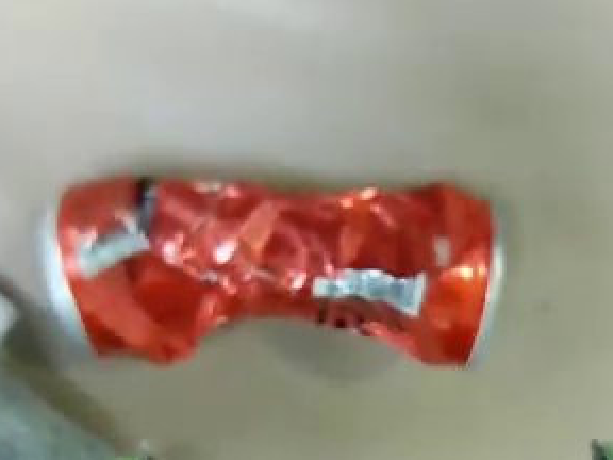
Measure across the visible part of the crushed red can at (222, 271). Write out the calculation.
True span ~ 12.2 cm
Edge pixels: (45, 268), (500, 277)
Apparent span = sqrt((500 - 45)**2 + (277 - 268)**2) = 455 px
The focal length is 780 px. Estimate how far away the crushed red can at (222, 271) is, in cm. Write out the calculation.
Distance = focal length * true span / apparent span = 780 * 12.2 / 455 = 20.9 cm
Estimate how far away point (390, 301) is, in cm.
20.4
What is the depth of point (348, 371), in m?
0.266
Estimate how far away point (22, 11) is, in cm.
22.0
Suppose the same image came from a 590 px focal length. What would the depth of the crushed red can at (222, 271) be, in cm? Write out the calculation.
Distance = focal length * true span / apparent span = 590 * 12.2 / 455 = 15.8 cm
